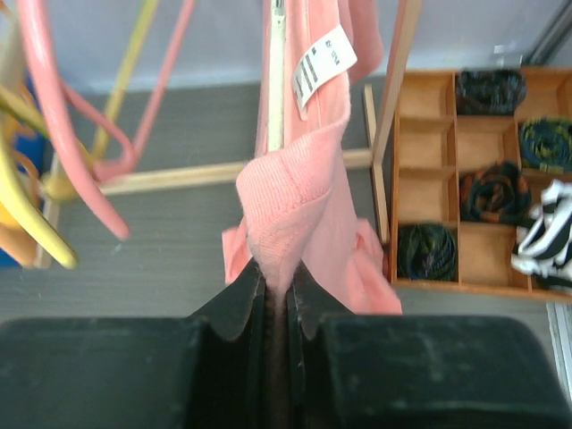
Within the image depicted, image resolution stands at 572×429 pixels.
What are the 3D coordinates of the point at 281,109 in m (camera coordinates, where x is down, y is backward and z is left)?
(-0.042, -0.134, 0.000)

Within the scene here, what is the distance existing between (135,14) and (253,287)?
2.037ft

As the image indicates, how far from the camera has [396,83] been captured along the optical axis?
0.363 metres

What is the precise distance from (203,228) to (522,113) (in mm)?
549

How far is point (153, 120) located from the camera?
675mm

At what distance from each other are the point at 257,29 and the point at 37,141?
1.570ft

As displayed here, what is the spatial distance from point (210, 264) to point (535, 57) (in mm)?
648

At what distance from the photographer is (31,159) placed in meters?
0.661

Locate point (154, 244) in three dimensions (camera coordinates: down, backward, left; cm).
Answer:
(4.5, -60.7, 22.0)

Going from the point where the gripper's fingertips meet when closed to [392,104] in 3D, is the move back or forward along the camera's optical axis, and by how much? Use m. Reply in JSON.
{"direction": "forward", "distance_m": 0.247}

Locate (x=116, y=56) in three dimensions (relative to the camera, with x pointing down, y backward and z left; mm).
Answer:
(-304, -654, 310)

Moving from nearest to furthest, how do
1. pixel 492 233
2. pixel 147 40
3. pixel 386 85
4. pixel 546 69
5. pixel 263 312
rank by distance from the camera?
pixel 263 312 → pixel 386 85 → pixel 492 233 → pixel 546 69 → pixel 147 40

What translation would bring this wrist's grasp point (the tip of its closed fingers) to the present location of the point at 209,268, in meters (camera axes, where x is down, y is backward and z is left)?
(0.064, -0.428, 0.116)

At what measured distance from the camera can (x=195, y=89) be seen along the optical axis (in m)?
0.690

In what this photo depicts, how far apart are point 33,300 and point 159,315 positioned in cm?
24.5

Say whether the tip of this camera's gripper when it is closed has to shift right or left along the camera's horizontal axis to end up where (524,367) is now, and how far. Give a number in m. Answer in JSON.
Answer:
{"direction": "right", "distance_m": 0.024}

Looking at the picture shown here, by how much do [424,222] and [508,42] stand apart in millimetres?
380

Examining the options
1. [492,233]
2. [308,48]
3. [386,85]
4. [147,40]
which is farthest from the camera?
[147,40]

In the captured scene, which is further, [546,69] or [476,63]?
[476,63]

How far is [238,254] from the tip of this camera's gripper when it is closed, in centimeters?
41.7

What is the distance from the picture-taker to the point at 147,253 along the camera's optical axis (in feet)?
1.983

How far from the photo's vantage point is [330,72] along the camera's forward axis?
0.141 meters

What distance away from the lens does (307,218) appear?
0.110m

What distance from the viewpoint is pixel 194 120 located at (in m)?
0.668

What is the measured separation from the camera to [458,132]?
554 millimetres

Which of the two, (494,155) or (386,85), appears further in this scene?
(494,155)

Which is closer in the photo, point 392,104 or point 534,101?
point 392,104
